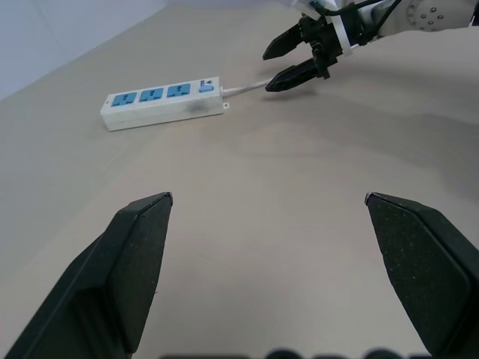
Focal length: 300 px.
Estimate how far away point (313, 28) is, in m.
0.360
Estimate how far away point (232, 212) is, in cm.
28.9
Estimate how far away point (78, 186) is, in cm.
34.2
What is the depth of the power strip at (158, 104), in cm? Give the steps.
Physical size: about 16.4 cm
Opposite edges: (101, 113), (222, 94)
Apparent size = sqrt((222 - 101)^2 + (113 - 94)^2) = 122 px
Distance from the camera = focal length * physical size / apparent size = 300 * 16.4 / 122 = 40.3 cm
